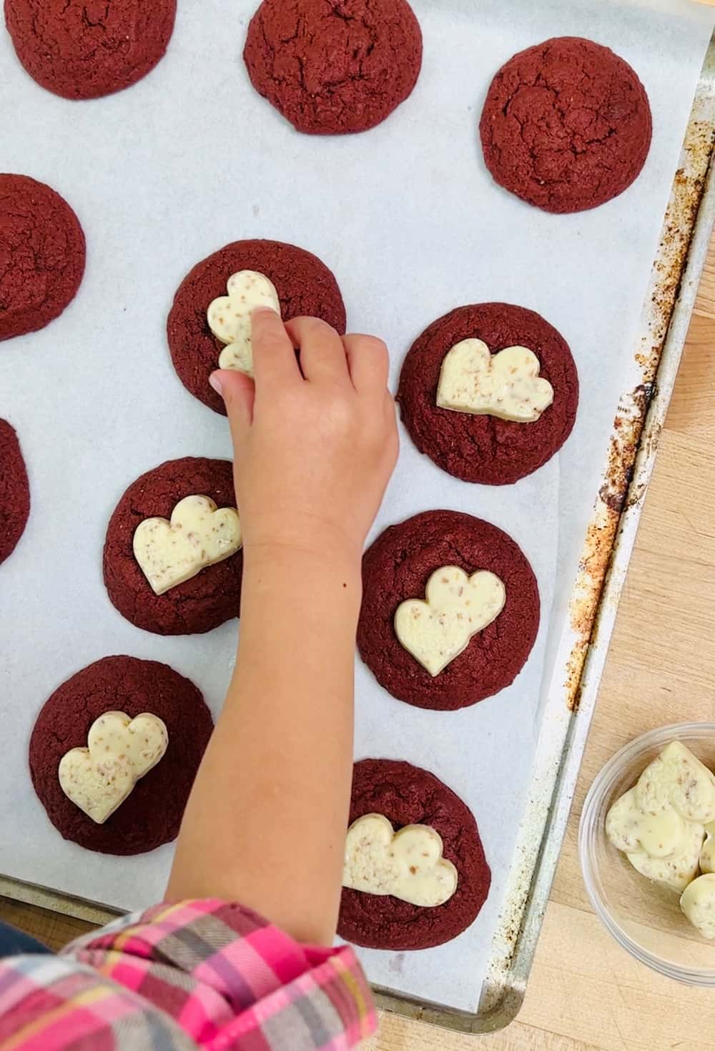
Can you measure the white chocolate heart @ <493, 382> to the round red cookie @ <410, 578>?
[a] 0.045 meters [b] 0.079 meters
[b] 0.079 meters
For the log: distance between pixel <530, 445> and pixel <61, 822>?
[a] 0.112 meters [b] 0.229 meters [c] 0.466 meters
[b] 0.229 meters
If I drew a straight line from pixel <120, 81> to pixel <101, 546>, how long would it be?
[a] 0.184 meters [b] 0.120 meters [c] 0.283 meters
[a] 0.184 meters
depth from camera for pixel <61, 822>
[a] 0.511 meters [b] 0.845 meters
[a] 0.511 meters
